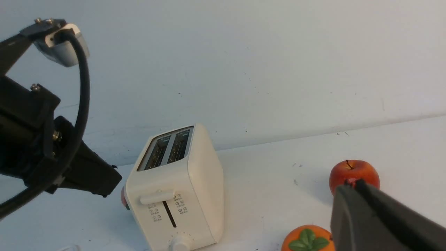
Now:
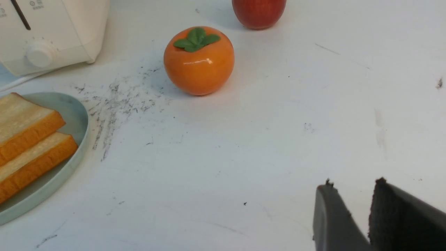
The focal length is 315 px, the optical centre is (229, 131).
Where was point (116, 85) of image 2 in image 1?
out of view
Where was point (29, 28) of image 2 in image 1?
[175, 226]
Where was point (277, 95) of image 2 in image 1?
out of view
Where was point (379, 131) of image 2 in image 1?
out of view
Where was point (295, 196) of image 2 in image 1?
out of view
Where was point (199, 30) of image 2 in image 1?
[309, 231]
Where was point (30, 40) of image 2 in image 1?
[175, 234]
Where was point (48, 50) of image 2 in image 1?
[187, 241]
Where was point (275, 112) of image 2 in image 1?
out of view
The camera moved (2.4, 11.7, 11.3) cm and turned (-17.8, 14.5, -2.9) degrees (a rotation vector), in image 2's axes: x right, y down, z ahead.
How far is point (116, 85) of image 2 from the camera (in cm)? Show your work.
Match in image 1: out of view, so can't triangulate
Depth by eye ≈ 42.6 cm
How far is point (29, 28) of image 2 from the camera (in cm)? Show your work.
Match in image 1: (175, 226)
Lens distortion: small
With the camera's turn undone = (175, 226) rotated by (17.8, -14.5, 2.9) degrees = (89, 123)
Disparity in y = 123 - 28 = 95 px
Pixels from centre = 123 - 131 = -8 px
Depth = (focal length × move down - pixels from centre × move ahead) / disparity = (315 × 11.7 - (-8) × 11.3) / 95 = (3685.5 - (-90.4)) / 95 = 3775.9 / 95 = 39.7 cm
